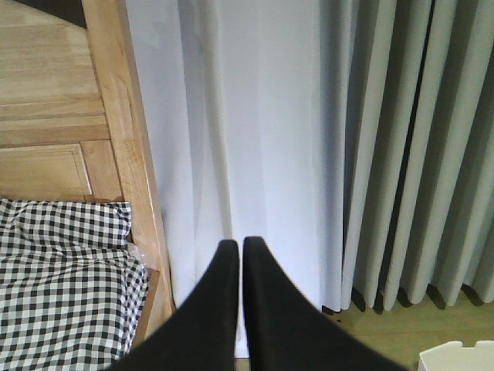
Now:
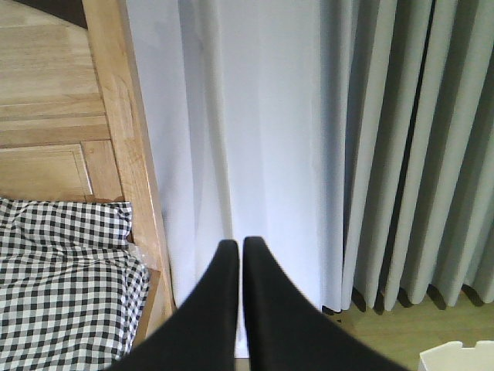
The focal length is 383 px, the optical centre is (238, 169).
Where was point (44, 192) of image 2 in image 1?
[43, 192]
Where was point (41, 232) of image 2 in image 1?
[40, 232]
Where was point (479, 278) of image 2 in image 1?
[479, 278]
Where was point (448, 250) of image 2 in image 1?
[448, 249]
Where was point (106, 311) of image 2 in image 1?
[105, 311]
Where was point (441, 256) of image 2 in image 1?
[440, 255]
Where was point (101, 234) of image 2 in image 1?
[101, 234]
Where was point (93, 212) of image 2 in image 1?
[92, 212]
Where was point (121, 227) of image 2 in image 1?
[121, 227]
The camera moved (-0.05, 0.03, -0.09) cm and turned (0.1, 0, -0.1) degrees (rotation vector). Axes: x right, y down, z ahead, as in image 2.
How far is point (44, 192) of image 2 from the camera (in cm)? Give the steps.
In image 1: (43, 192)
Lens distortion: small
With the camera's turn undone = (43, 192) rotated by (-0.1, 0, 0.1) degrees = (43, 192)
Shift in x = 43 − 44 = -1 px, too small to triangulate
Estimated depth ≈ 84.8 cm
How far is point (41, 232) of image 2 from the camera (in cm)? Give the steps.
In image 1: (40, 232)
Lens distortion: small
With the camera's turn undone = (40, 232) rotated by (-0.1, 0, 0.1) degrees = (40, 232)
Shift in x = 40 − 41 = -1 px, too small to triangulate
Estimated depth ≈ 79.7 cm
